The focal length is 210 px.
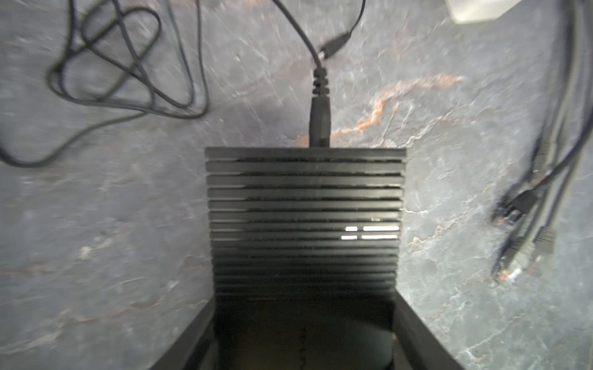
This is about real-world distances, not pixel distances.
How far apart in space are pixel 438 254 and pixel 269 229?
0.156 m

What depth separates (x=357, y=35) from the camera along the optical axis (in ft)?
0.523

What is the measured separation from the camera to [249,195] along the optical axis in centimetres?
6.5

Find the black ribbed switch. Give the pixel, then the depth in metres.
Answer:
(305, 208), 0.067 metres

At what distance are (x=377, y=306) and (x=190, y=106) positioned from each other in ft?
0.436

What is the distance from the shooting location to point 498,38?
0.204m

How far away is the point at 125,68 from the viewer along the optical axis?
0.114 meters

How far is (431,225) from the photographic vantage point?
162 millimetres

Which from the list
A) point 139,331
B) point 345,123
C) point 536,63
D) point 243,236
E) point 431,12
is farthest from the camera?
point 536,63

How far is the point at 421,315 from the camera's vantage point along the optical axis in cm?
15.3

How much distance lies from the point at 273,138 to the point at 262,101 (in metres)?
0.023

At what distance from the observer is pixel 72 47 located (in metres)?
0.110

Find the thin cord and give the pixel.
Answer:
(297,28)

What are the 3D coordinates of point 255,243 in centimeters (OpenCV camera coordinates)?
(-1.4, 1.8, 6.7)

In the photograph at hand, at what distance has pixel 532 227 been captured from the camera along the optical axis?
18.2cm

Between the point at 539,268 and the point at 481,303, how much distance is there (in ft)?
0.196

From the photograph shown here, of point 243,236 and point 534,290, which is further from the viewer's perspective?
point 534,290

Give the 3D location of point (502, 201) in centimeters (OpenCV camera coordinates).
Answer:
(18.1, 1.6, 18.6)

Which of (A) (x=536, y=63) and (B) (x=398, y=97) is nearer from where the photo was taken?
(B) (x=398, y=97)

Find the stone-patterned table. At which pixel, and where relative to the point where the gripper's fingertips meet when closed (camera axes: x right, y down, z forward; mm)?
[112,224], offset (-97, -30, 14)
